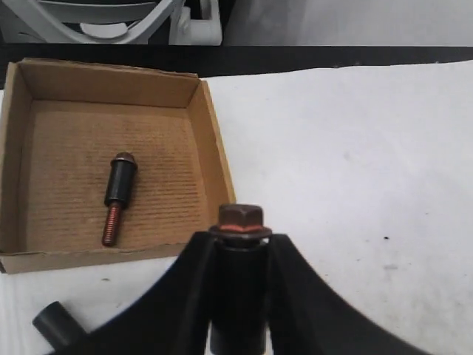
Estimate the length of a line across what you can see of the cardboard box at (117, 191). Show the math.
Physical size ≈ 15.9 cm
Edge pixels: (117, 66), (117, 262)
Size in pixels = 262 - 66 = 196 px
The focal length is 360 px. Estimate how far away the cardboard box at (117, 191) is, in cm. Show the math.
Distance from the camera = focal length · physical size / size in pixels = 360 · 15.9 / 196 = 29.2 cm
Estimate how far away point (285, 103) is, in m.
0.42
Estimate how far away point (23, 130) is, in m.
0.28
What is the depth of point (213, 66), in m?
0.42
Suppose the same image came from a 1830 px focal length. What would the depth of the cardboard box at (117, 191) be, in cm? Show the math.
Distance from the camera = focal length · physical size / size in pixels = 1830 · 15.9 / 196 = 148.5 cm
